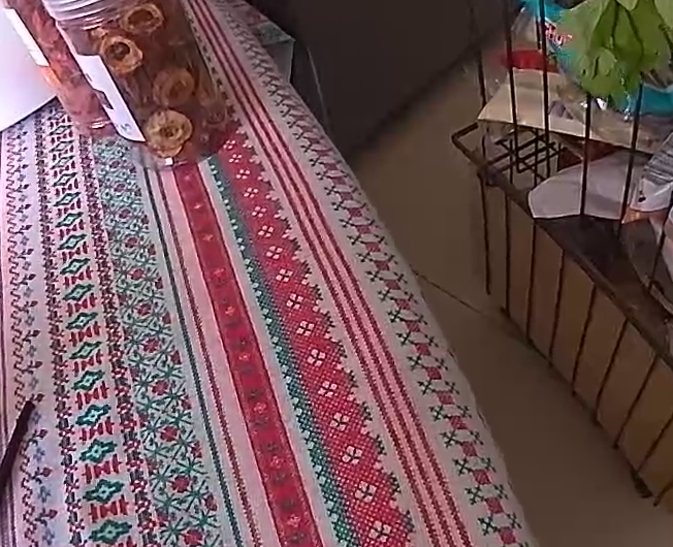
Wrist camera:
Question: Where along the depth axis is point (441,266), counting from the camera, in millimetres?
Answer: ~646 mm.

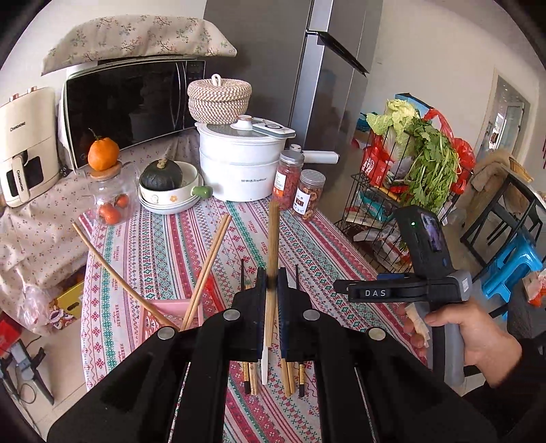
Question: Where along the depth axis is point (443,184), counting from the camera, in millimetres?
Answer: ~319 mm.

